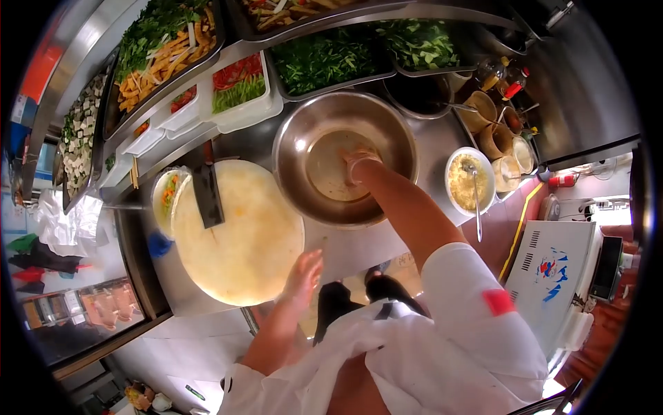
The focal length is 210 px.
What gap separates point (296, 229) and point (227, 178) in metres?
0.271

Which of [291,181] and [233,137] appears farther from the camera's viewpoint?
[233,137]

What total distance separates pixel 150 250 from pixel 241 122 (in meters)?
0.710

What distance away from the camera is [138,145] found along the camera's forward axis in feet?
1.491

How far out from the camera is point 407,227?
34.5cm

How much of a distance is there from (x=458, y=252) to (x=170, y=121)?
0.659 meters

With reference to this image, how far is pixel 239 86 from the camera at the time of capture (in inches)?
17.78

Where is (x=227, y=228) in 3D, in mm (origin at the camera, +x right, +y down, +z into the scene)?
(-305, 97, 612)

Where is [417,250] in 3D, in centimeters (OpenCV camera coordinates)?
(15.4, 8.7, 32.0)

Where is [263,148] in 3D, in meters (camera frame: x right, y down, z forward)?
(-0.233, -0.187, 0.769)

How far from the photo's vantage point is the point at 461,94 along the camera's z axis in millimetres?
649

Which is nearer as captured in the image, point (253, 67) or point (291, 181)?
point (253, 67)

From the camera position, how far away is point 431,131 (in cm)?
68.2

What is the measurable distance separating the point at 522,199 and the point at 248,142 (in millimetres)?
2680

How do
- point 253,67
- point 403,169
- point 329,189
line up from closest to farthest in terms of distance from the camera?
point 253,67
point 403,169
point 329,189

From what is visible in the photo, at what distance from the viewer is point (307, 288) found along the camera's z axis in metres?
0.455

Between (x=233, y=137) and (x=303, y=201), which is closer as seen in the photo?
(x=303, y=201)

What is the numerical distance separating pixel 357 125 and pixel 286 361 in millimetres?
658

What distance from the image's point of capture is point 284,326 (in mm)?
418

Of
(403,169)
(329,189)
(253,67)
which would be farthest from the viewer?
(329,189)

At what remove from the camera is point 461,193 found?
1.993ft

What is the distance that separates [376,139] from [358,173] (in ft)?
0.515

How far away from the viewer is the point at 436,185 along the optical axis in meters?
0.704
